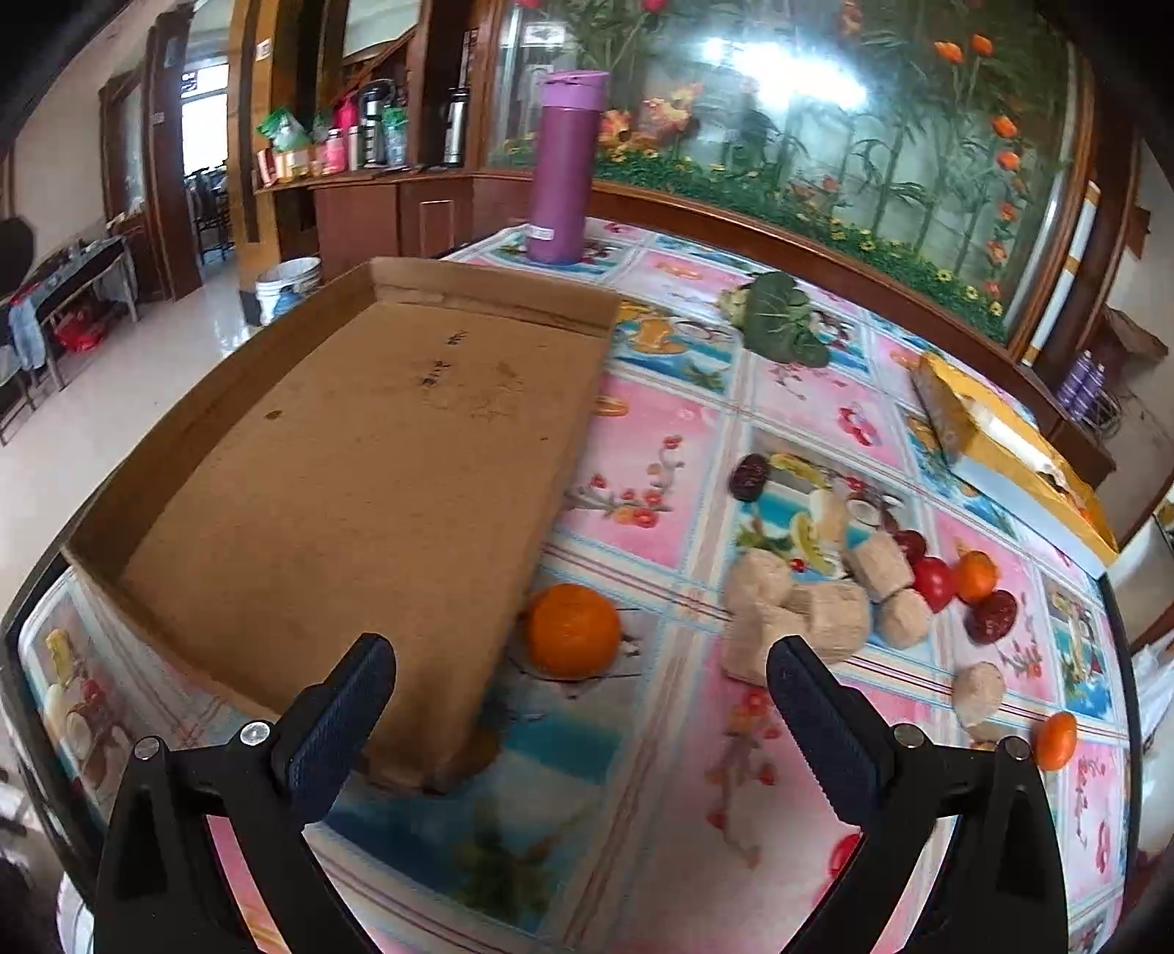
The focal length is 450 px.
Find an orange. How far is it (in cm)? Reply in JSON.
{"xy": [574, 629], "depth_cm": 13.7}
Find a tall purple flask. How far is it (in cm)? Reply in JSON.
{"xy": [561, 168], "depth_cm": 34.9}
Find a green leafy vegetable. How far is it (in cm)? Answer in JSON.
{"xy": [781, 318], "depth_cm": 33.0}
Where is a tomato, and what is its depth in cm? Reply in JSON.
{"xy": [933, 581], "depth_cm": 17.0}
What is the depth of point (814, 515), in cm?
22.1
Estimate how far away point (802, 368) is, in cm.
34.0
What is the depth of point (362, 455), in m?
0.200
